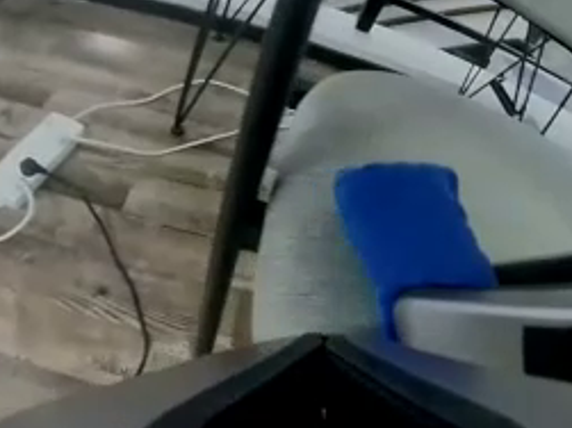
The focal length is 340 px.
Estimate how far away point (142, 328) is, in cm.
47.8
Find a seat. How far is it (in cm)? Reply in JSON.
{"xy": [516, 160], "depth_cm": 30.1}
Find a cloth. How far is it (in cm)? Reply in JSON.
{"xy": [413, 235], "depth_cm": 13.7}
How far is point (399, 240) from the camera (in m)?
0.138
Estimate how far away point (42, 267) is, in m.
0.467
